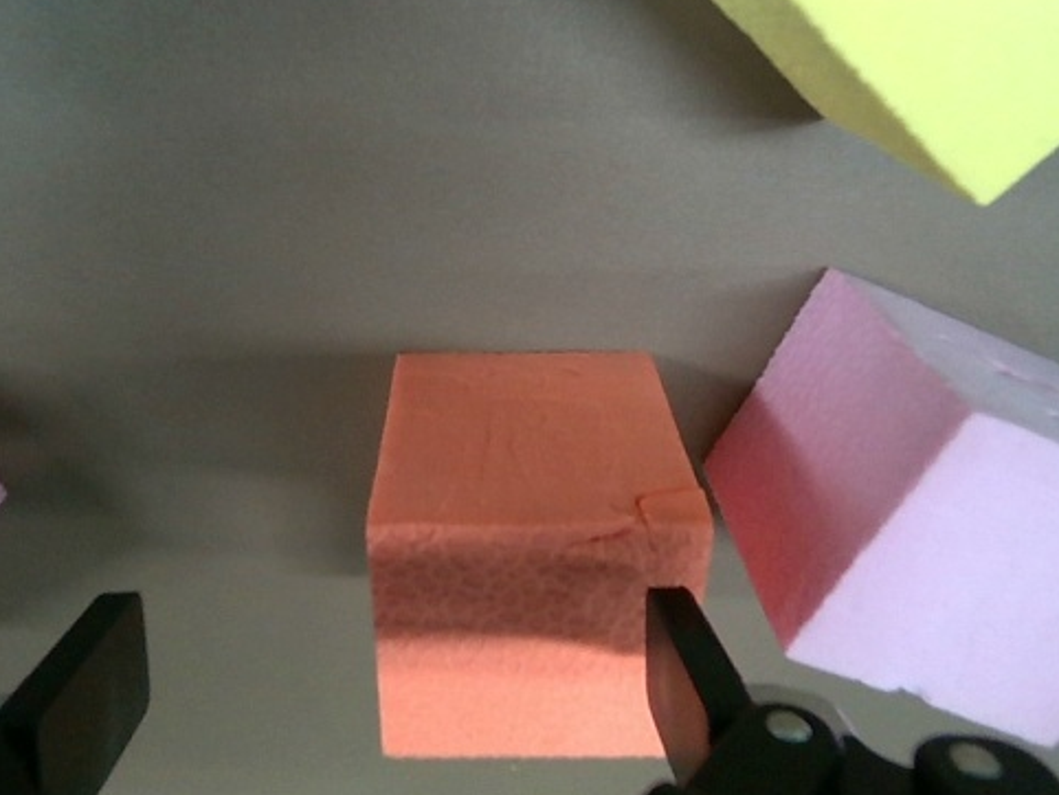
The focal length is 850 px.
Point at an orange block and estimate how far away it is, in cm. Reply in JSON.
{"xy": [539, 497], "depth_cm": 15.2}
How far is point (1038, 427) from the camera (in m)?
0.143
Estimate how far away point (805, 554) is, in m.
0.161
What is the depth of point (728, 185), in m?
0.181
